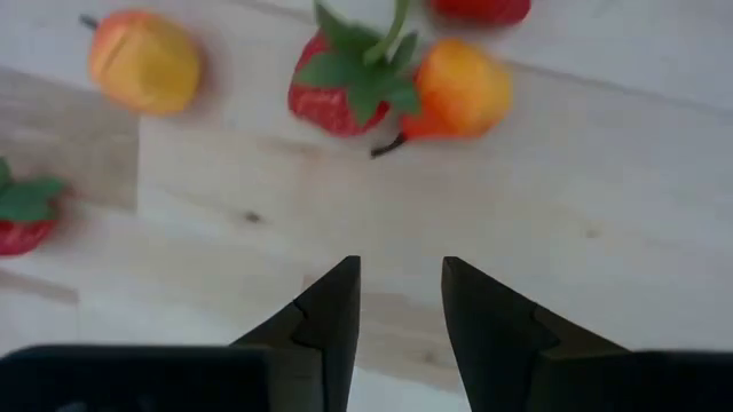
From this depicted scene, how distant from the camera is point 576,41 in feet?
0.387

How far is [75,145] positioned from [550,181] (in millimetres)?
183

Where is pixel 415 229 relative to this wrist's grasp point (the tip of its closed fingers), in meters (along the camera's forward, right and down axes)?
(0.033, 0.008, -0.010)

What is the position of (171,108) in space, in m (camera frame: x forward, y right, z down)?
(0.122, -0.065, -0.032)

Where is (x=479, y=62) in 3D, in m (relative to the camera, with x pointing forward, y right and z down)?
(0.102, 0.031, -0.040)

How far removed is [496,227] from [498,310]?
72 millimetres

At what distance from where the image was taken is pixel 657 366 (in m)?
0.036

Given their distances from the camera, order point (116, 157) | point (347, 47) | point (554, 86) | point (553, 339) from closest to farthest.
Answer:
point (553, 339) < point (347, 47) < point (554, 86) < point (116, 157)

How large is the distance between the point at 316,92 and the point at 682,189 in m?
0.128

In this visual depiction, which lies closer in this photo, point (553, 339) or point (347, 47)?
point (553, 339)

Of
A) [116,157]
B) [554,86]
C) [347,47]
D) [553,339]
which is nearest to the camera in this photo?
[553,339]

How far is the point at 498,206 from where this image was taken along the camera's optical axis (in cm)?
13.6

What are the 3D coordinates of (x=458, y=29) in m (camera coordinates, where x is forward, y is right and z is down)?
(0.120, 0.029, -0.058)

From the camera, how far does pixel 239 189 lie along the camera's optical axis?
0.145 m

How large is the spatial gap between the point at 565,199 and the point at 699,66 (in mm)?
56

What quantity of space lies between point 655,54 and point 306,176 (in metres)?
0.122

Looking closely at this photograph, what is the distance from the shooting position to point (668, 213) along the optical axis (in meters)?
0.130

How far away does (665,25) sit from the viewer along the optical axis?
114 mm

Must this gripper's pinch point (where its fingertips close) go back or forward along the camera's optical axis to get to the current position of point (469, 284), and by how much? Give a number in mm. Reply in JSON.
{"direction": "back", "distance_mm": 25}

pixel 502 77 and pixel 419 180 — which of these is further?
pixel 419 180

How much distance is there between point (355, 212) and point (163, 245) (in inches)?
3.31

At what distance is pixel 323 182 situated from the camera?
5.54 inches

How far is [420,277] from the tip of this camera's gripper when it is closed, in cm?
4.1

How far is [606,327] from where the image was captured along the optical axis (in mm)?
145

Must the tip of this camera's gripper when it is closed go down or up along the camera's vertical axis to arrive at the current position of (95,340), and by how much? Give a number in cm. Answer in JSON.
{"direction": "down", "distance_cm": 4.5}

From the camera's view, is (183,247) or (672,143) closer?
(672,143)

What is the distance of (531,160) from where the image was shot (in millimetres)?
130
